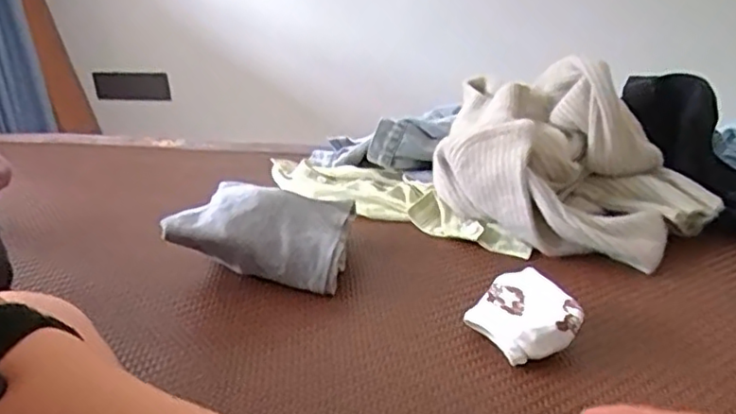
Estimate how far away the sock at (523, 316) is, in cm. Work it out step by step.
Endpoints: (491, 282), (566, 348)
Physical span ≈ 8.5 cm
Apparent span = √((566 − 491)² + (348 − 282)²) = 100 px
Focal length ≈ 620 px
Depth = focal length × physical span / apparent span = 620 × 8.5 / 100 = 52.7 cm
